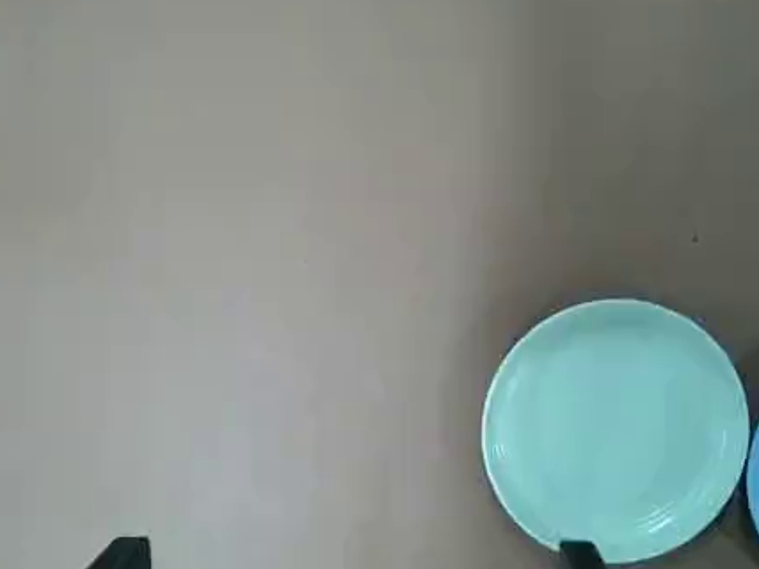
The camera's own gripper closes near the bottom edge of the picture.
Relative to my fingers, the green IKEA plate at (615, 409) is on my right.
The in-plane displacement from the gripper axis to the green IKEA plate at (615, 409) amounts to 17.2 centimeters to the right and 6.1 centimeters down.
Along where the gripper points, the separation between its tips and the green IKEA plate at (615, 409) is 37.4 centimeters.
